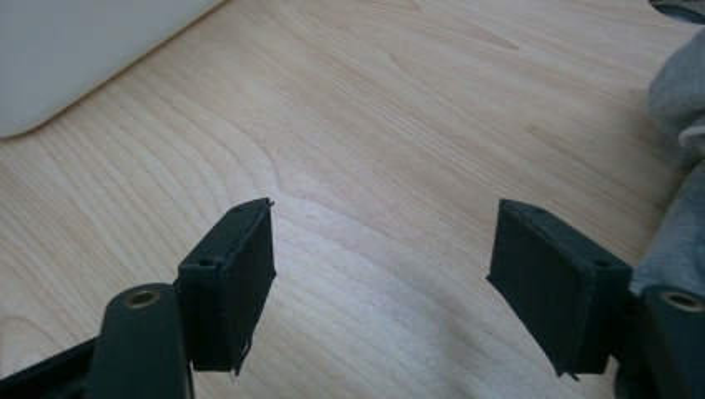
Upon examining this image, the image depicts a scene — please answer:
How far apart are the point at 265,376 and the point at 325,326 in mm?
28

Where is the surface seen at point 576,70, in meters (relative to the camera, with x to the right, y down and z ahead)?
(0.127, -0.073, 0.203)

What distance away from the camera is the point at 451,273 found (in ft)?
0.485

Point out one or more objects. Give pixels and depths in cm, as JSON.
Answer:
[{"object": "grey cloth", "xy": [677, 100], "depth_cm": 13.1}]

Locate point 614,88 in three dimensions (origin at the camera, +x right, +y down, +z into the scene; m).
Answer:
(0.142, -0.059, 0.193)

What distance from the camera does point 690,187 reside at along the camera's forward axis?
5.65 inches

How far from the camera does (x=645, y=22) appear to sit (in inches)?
8.64

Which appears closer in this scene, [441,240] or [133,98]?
[441,240]

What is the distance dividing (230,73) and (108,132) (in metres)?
0.077

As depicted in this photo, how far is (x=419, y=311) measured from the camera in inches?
5.54

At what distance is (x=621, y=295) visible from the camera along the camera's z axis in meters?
0.067

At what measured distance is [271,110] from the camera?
0.204 metres

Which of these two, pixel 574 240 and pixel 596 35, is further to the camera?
pixel 596 35

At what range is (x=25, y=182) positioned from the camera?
0.625 feet

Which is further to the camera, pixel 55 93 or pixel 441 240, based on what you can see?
pixel 55 93

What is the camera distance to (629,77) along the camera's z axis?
19.7 centimetres

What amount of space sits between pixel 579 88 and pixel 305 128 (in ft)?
0.495
